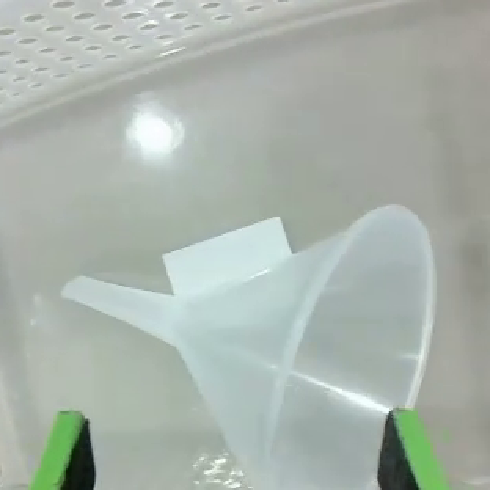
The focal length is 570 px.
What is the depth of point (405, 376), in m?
0.200
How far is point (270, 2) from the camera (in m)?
0.185
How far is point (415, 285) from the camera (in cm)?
19.5
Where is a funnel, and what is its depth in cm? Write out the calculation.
Location: (296, 424)
Endpoints: (212, 411), (423, 227)
Apparent size = √((423 − 212)² + (411 − 227)²) = 280 px
Real size ≈ 10.8 cm
Depth = focal length × real size ÷ apparent size = 570 × 10.8 ÷ 280 = 22.0 cm
